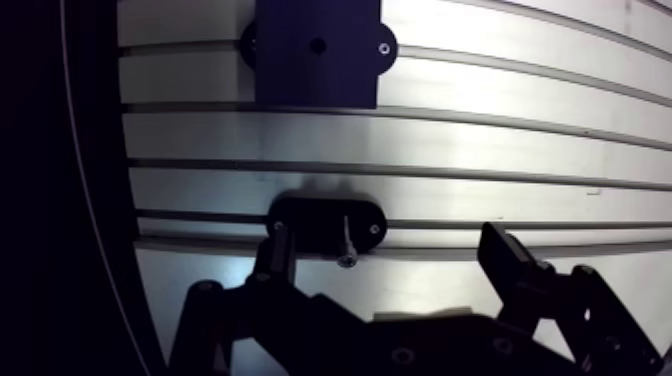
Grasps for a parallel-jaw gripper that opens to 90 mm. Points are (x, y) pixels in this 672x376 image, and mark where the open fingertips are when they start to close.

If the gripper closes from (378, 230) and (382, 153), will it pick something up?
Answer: No

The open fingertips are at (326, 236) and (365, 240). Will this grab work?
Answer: Yes

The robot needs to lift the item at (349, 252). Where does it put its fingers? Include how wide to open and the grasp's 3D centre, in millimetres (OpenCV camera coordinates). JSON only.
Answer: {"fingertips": [[324, 240], [366, 238]], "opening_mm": 35, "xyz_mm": [20, 39, 315]}

